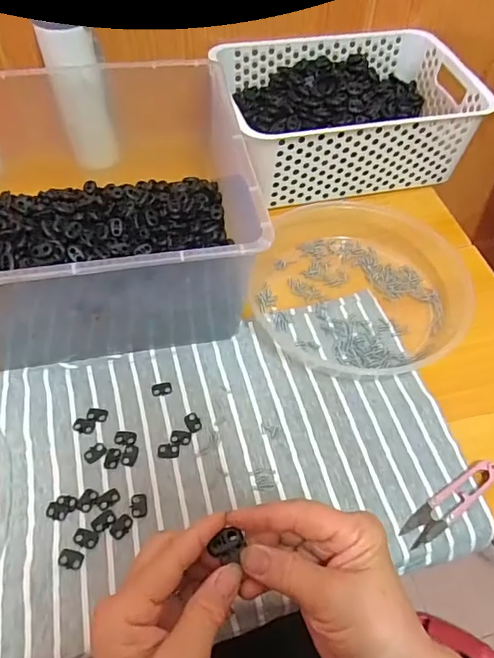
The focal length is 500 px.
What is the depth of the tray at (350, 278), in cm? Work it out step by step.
Edge pixels: (251, 292), (474, 291)
Real size ≈ 24.1 cm
Size in pixels = √((474 − 251)² + (292 − 291)²) = 223 px
Depth = focal length × real size ÷ size in pixels = 500 × 24.1 ÷ 223 = 54.0 cm
